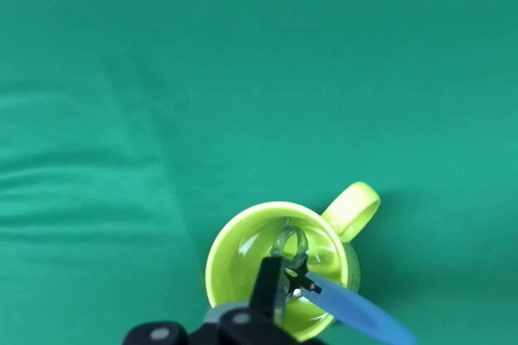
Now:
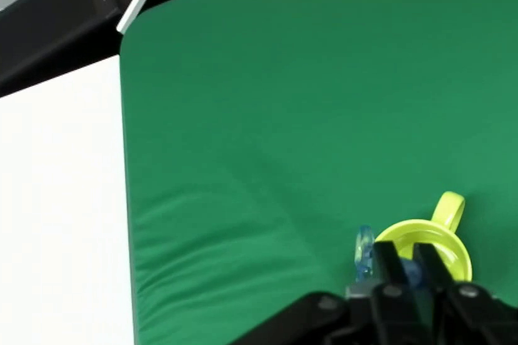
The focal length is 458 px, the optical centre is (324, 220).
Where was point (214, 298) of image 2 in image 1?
[44, 235]
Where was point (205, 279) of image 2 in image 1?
[40, 208]
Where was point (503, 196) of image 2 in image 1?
[428, 202]
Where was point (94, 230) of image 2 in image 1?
out of view
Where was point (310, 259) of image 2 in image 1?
[175, 218]
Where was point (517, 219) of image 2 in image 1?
[435, 236]
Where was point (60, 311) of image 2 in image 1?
out of view
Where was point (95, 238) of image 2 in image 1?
out of view
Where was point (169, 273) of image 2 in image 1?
out of view
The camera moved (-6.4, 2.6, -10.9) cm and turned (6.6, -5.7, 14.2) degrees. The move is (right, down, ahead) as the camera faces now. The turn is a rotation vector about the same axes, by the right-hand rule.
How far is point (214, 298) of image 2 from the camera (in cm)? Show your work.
Same point in image 1: (44, 235)
Lens distortion: small
With the camera's turn undone = (44, 235) rotated by (-6.6, 5.7, -14.2) degrees = (116, 346)
Shift in x = 116 - 214 = -98 px
Pixels from centre = 116 - 324 = -208 px
Depth = (focal length * move right - pixels from centre * move ahead) / shift = (458 * (-6.4) - (-208) * (-10.9)) / (-98) = (-2931.2 - 2267.2) / (-98) = -5198.4 / (-98) = 53.0 cm
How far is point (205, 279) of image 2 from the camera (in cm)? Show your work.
Same point in image 1: (40, 208)
Lens distortion: small
With the camera's turn undone = (40, 208) rotated by (-6.6, 5.7, -14.2) degrees = (108, 321)
Shift in x = 108 - 205 = -97 px
Pixels from centre = 108 - 324 = -216 px
Depth = (focal length * move right - pixels from centre * move ahead) / shift = (458 * (-6.4) - (-216) * (-10.9)) / (-97) = (-2931.2 - 2354.4) / (-97) = -5285.6 / (-97) = 54.5 cm
